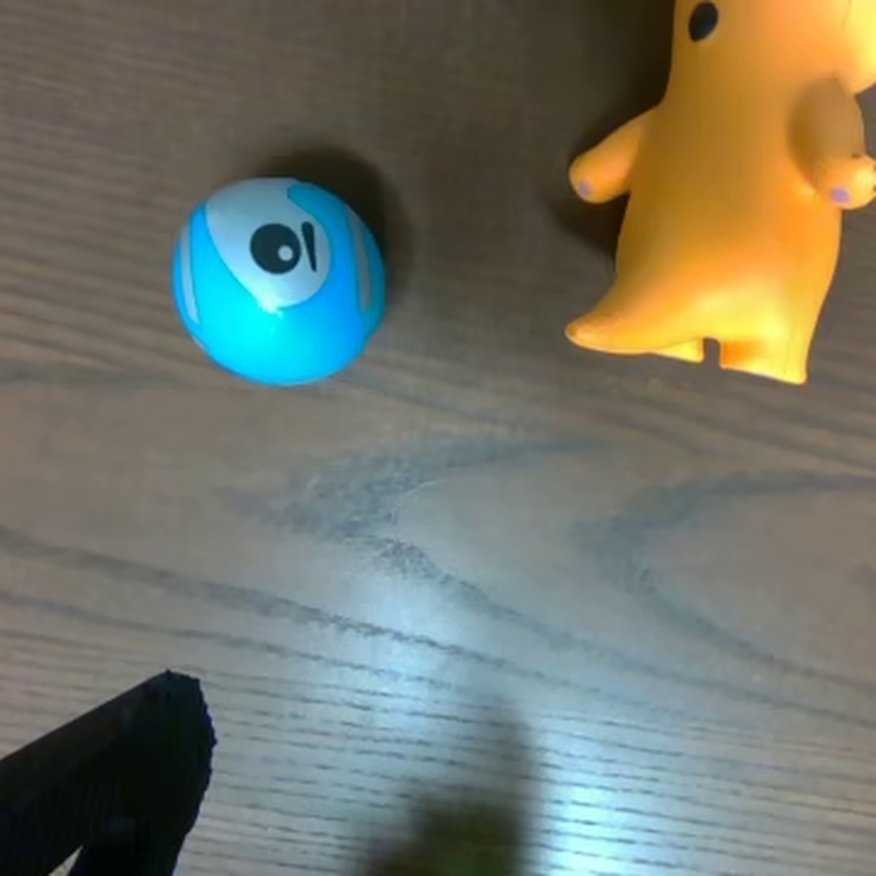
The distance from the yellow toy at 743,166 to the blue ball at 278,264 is 12.3 cm.
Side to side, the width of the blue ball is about 5.5 cm.
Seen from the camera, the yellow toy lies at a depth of 20.5 cm.
